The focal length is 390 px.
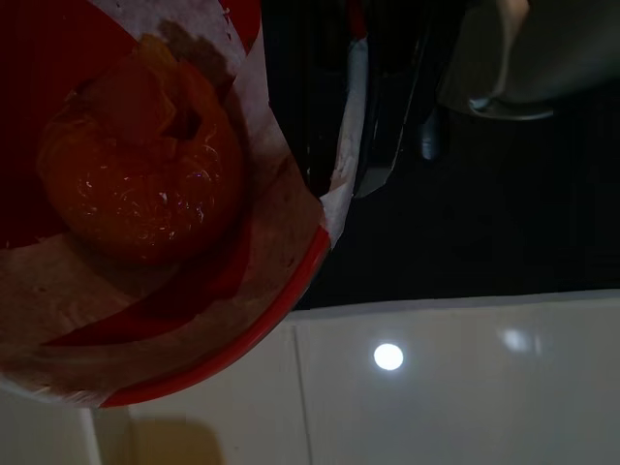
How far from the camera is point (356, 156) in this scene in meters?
0.072

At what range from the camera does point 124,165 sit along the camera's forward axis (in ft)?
0.467

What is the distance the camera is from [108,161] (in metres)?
0.142

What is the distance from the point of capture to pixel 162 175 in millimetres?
145

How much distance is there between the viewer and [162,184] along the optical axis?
0.144 meters

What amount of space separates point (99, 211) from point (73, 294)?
45 millimetres

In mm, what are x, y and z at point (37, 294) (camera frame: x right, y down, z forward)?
(-112, 23, 155)

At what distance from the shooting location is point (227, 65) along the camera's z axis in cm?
18.3

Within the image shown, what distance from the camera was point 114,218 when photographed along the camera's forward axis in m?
0.143

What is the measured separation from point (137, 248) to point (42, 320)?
45 millimetres

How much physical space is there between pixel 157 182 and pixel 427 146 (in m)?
0.569

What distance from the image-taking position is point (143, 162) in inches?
5.70

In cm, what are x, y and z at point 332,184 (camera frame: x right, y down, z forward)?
(0.4, -1.0, 7.2)

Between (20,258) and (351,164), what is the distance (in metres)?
0.161

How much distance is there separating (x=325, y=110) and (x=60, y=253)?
160mm

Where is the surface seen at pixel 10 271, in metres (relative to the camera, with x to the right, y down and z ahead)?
(-0.124, 0.014, 0.158)

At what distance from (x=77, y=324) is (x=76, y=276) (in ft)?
0.086

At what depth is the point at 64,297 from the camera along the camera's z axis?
0.522ft
